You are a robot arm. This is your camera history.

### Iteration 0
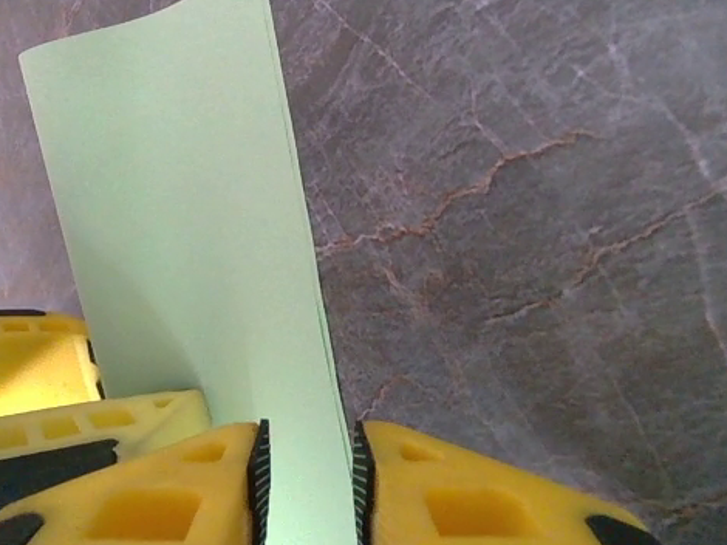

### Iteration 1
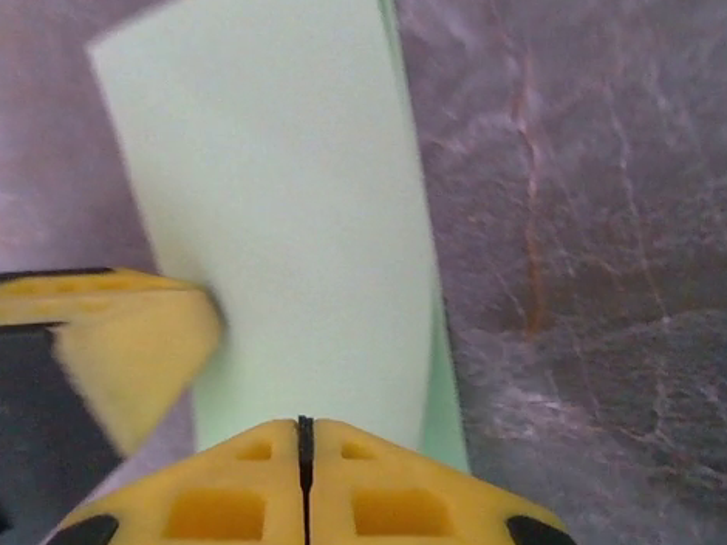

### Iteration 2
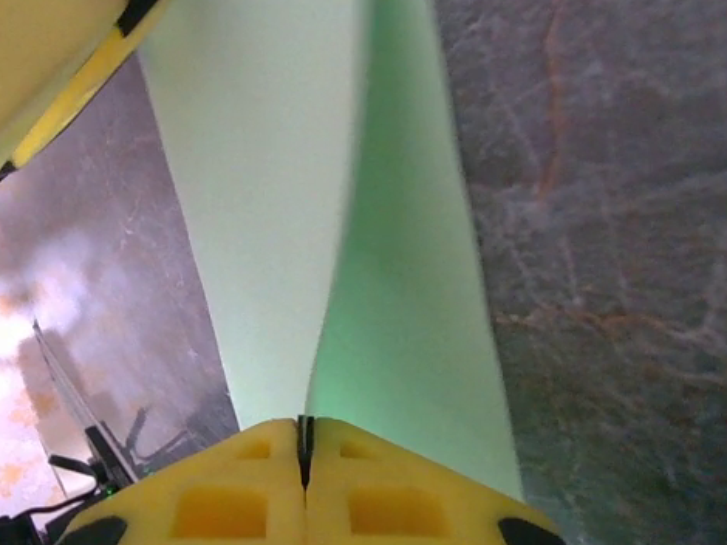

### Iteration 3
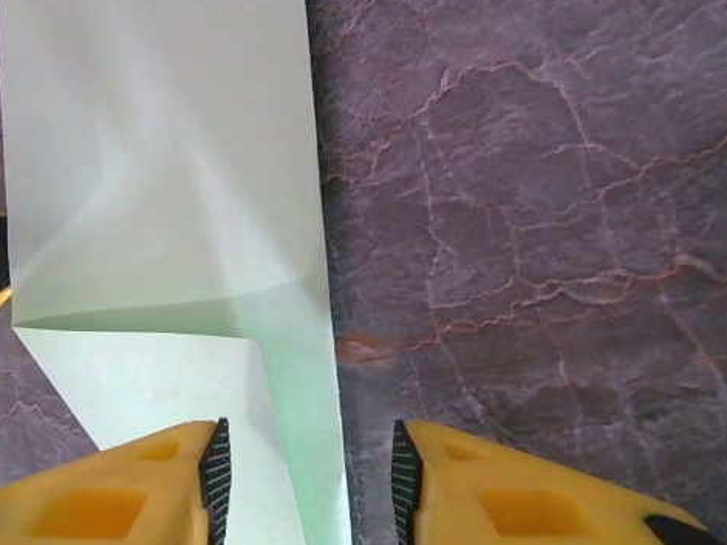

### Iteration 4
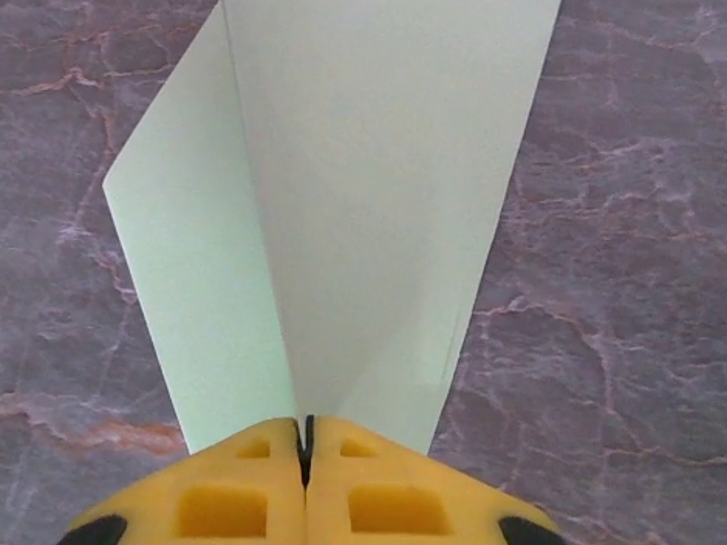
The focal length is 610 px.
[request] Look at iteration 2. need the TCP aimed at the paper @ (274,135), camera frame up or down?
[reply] up
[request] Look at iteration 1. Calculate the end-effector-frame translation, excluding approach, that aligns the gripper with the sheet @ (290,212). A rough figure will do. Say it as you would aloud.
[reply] zero centimetres left; two centimetres up
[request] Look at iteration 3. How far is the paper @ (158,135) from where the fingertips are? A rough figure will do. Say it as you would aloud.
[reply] eight centimetres
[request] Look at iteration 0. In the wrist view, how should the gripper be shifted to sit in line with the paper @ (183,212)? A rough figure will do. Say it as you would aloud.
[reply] three centimetres left; one centimetre up
